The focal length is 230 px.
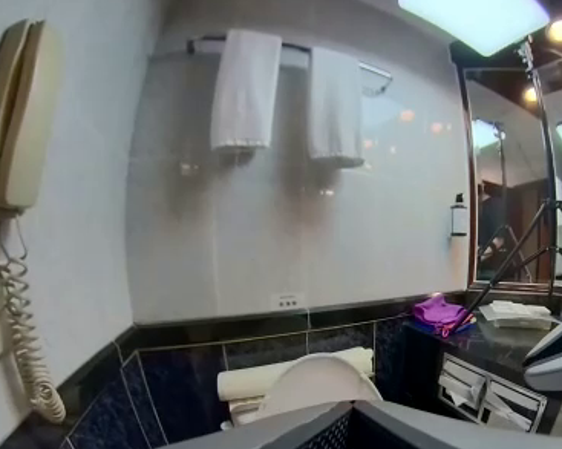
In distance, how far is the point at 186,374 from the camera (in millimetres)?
542

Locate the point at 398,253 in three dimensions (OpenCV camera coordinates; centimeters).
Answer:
(37.9, 8.3, 68.5)

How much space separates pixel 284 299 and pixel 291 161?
375mm

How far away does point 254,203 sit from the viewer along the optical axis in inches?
24.63

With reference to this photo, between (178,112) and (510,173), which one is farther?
(510,173)

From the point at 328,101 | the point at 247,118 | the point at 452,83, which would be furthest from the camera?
the point at 452,83

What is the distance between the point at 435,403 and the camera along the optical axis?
0.46 meters

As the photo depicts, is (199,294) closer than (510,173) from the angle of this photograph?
Yes

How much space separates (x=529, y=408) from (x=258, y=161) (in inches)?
35.16

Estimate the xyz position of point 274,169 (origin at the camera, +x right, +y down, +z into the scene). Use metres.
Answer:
(-0.018, -0.146, 0.643)

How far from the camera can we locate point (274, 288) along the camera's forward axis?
0.61m

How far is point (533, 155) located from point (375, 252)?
1.32 meters

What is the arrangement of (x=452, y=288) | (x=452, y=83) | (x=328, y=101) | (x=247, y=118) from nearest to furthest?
(x=247, y=118), (x=328, y=101), (x=452, y=288), (x=452, y=83)

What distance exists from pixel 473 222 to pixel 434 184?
0.903 feet

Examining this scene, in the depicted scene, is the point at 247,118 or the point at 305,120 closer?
the point at 247,118

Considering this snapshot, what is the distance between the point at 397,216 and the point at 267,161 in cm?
43.2

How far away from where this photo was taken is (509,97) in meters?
0.92

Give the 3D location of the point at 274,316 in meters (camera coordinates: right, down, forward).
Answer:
(-0.024, 0.243, 0.598)

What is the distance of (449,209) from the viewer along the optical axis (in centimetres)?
74.4

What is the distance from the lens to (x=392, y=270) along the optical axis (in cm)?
67.4

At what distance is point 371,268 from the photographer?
2.171 feet

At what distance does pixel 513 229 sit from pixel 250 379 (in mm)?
1358

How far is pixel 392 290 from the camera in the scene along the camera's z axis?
0.67m
